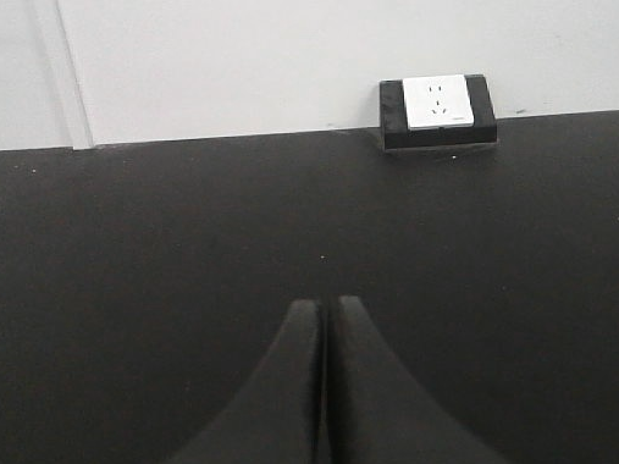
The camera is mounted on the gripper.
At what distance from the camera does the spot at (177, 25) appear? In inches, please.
Around 31.0 in.

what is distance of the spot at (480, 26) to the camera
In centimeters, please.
Around 78.6 cm.

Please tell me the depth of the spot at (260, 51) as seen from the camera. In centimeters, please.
Around 80.6 cm.

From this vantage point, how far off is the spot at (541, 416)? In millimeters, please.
Around 380 mm.

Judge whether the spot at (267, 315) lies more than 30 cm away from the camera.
Yep.

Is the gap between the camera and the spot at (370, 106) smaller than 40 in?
Yep.

